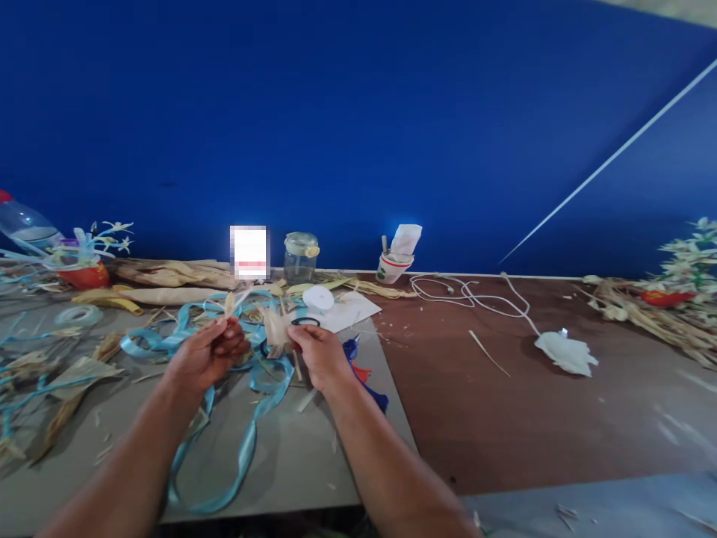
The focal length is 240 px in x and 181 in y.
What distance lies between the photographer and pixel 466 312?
57.6 cm

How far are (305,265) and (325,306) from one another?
12.5 centimetres

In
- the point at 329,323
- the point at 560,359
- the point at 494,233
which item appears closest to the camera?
the point at 329,323

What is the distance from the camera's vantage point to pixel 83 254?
1.080 ft

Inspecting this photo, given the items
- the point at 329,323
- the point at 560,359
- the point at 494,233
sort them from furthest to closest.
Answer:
1. the point at 494,233
2. the point at 560,359
3. the point at 329,323

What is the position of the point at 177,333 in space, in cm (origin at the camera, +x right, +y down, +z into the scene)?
(-28.8, 13.8, 34.0)

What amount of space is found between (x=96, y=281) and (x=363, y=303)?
1.751 ft

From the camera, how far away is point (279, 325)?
316 mm

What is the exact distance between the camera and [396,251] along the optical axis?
1.796 ft

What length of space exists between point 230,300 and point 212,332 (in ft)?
0.199

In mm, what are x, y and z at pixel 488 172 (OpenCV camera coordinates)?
(324, -327, 663)

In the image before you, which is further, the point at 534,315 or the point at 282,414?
the point at 534,315

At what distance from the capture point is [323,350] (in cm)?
28.4

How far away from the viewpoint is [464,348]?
48.2 cm

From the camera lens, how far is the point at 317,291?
0.476m

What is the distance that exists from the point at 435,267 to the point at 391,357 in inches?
15.41

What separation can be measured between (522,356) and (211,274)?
63.8 centimetres

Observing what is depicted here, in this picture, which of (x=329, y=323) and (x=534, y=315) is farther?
(x=534, y=315)

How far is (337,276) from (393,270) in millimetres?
131

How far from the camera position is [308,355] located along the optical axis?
0.934 feet

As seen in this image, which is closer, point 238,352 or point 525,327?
point 238,352

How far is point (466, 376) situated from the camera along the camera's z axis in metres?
0.429

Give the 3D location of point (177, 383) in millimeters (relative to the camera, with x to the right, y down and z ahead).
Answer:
(-204, 173, 242)
